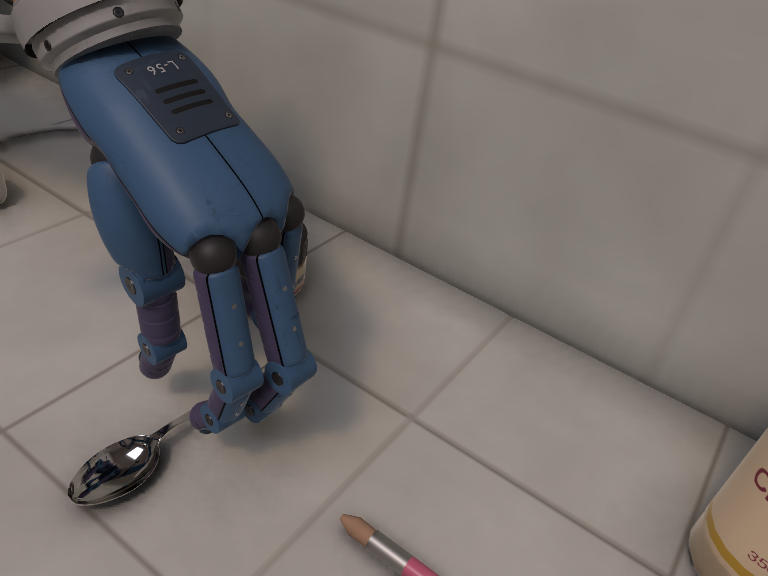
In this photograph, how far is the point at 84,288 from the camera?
425 millimetres

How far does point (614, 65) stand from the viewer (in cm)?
35.2

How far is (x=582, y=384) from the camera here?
0.413 m

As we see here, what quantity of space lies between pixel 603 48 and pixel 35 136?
48.6 cm

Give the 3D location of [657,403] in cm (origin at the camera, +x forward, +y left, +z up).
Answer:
(40.8, -17.1, -7.2)

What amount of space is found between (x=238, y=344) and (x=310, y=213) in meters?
0.294

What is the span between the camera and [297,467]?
0.334 metres

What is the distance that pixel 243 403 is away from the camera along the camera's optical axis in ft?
0.909

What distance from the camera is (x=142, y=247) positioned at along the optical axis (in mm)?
265

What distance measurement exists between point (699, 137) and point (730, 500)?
181mm

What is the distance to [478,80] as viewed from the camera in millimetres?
402

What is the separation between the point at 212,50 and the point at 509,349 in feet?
1.099

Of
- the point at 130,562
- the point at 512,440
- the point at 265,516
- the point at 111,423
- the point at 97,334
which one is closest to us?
the point at 130,562

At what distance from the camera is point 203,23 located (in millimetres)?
520

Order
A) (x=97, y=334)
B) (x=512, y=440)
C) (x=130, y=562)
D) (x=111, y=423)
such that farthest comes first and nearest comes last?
(x=97, y=334), (x=512, y=440), (x=111, y=423), (x=130, y=562)

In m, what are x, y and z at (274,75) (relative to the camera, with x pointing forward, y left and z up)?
(0.499, 0.084, 0.162)

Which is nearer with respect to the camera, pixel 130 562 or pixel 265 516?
pixel 130 562

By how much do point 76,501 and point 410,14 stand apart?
331 mm

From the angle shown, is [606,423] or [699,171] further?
[606,423]

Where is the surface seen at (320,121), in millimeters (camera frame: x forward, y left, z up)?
(492, 48, 125)

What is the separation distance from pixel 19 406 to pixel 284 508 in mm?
152

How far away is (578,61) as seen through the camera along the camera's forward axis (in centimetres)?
36.2

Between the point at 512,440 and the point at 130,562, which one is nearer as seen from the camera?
the point at 130,562
